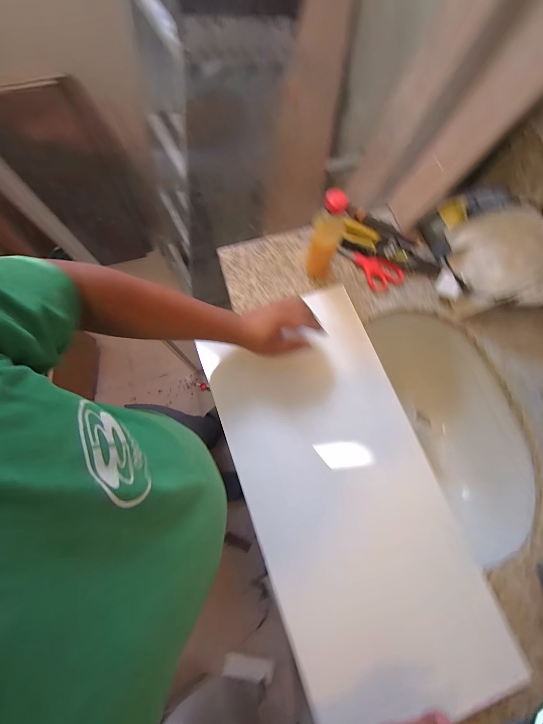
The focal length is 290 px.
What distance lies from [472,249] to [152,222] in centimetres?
120.5

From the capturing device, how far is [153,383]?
138.4cm

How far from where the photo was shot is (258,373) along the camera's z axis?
1.730ft

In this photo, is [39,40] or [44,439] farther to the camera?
[39,40]

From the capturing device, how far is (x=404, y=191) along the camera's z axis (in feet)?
1.95

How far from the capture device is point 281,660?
43.67 inches

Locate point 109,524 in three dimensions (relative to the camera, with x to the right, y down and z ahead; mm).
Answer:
(-117, 117, 212)

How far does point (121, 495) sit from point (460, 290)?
614mm

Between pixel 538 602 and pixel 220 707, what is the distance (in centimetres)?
89.3

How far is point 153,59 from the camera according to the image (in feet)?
2.03

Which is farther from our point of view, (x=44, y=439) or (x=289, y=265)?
(x=289, y=265)

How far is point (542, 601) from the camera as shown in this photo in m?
0.45

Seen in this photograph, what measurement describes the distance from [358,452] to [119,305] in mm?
426

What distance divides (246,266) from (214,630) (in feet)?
4.28

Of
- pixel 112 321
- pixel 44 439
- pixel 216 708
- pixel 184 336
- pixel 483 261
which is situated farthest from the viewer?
pixel 216 708

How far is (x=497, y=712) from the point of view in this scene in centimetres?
41.6

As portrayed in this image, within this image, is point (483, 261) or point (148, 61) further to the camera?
point (148, 61)

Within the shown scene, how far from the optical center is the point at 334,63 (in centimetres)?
80.8

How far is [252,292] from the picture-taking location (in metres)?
0.59

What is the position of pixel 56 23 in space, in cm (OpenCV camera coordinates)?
(-39.3, -61.8, 53.8)

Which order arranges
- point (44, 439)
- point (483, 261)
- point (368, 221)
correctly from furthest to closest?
point (368, 221), point (483, 261), point (44, 439)

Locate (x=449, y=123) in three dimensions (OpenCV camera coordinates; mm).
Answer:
(318, -427, 527)

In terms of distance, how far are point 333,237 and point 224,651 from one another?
1.43 m
